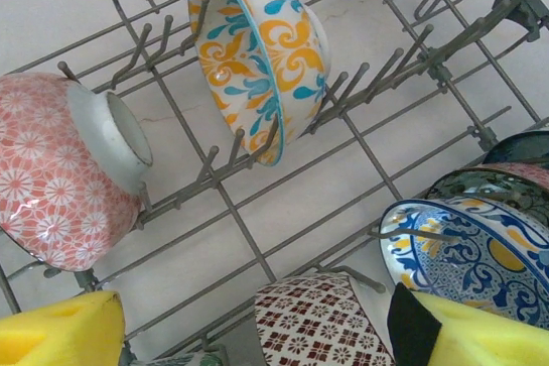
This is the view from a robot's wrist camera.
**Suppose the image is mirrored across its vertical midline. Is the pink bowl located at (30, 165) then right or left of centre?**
right

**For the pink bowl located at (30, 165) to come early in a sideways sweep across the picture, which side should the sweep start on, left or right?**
left

